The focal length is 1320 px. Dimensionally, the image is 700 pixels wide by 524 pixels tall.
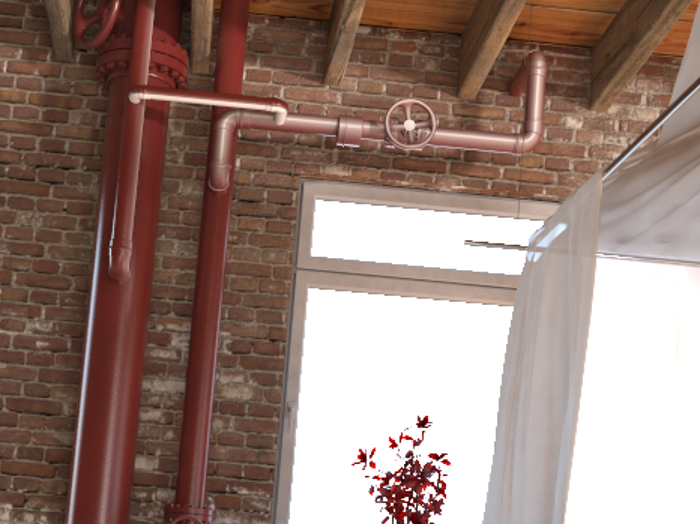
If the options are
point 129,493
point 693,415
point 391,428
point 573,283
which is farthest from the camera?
point 391,428

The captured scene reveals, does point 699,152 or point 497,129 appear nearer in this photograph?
point 699,152

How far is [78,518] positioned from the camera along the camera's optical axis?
16.6ft

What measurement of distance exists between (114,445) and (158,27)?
1.73 meters

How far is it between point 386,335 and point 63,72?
180 centimetres

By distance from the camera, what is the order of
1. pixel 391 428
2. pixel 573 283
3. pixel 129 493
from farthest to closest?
pixel 391 428 → pixel 129 493 → pixel 573 283

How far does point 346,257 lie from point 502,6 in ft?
4.17

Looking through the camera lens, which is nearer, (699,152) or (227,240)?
(699,152)

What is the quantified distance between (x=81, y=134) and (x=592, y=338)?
247 centimetres

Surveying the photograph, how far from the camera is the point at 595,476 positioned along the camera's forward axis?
4.37 m

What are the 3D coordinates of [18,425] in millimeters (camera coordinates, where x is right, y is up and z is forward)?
(-1378, -676, 5411)

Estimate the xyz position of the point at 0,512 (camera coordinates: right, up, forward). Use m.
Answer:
(-1.44, -1.03, 5.32)

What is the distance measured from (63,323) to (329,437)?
1.23 m

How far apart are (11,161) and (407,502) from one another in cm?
223

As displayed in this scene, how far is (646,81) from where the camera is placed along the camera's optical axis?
6109mm

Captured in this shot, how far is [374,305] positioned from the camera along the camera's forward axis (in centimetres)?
582

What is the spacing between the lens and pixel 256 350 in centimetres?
561

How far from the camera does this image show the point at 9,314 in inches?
217

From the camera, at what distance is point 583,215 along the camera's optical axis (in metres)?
3.80

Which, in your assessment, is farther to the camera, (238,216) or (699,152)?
(238,216)

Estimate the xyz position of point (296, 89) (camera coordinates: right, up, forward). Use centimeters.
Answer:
(-24, 74, 591)

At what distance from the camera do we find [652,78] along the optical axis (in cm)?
612

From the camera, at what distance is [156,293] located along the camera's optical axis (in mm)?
5615
